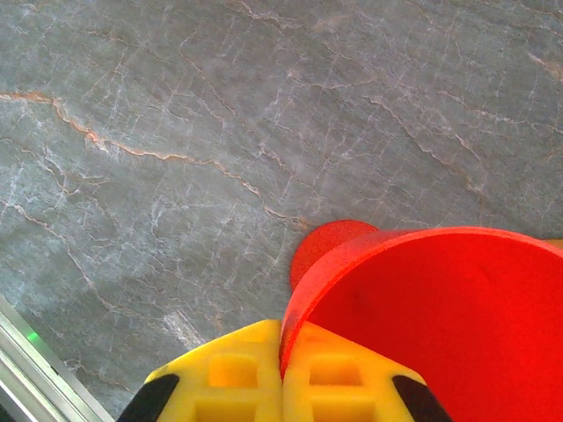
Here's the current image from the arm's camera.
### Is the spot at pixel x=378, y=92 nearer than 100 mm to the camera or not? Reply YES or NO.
NO

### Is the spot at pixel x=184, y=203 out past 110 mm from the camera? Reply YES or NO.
YES

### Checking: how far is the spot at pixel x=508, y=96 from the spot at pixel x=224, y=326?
approx. 255 mm

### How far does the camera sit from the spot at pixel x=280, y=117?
approx. 241 mm

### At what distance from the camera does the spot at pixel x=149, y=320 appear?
approx. 236 mm

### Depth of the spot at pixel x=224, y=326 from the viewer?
approx. 235 mm

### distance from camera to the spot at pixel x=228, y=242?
approx. 238 mm

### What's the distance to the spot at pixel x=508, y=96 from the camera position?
approx. 240 mm

